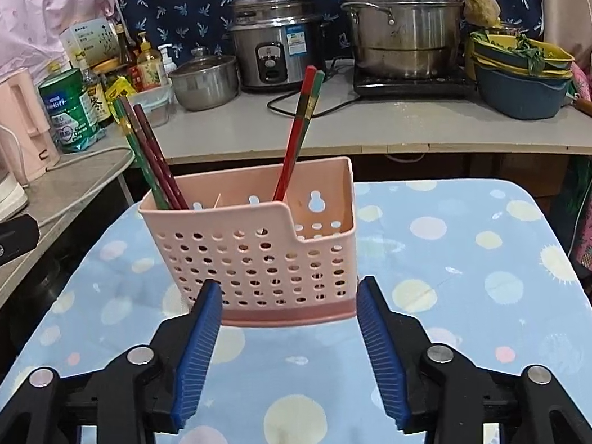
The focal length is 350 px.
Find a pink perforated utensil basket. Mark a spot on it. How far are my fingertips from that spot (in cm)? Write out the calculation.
Where the fingertips would meet: at (292, 298), depth ≈ 12.9 cm
Pink perforated utensil basket: at (265, 252), depth ≈ 29.0 cm
Ahead = object depth − fingertip depth = 29.0 − 12.9 = 16.1 cm
Right of the fingertips ≈ -2.1 cm
Down from the fingertips ≈ 0.5 cm
Total distance = √(ahead² + right² + down²) = √(16.1² + (-2.1)² + 0.5²) = 16.2 cm
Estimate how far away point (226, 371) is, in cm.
30.1
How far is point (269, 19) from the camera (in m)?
0.769
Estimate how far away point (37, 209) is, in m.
0.518
